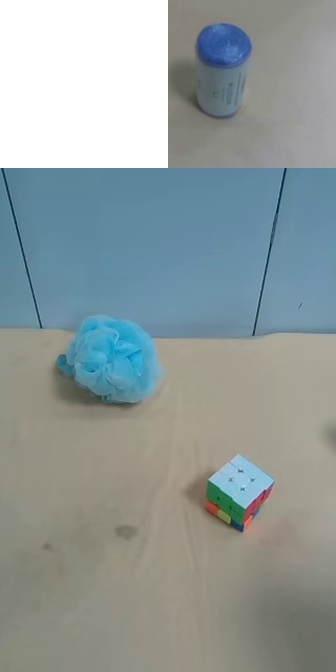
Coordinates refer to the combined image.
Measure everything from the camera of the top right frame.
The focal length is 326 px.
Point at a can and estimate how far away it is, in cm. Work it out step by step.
Pixel: (223, 72)
Opposite edges: (196, 70), (247, 70)
Size in pixels = 247 - 196 = 51 px
Physical size ≈ 5.8 cm
Depth = focal length · physical size / size in pixels = 326 · 5.8 / 51 = 37.1 cm
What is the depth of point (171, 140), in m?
0.400
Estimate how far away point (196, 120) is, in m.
0.417
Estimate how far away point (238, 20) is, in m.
0.526
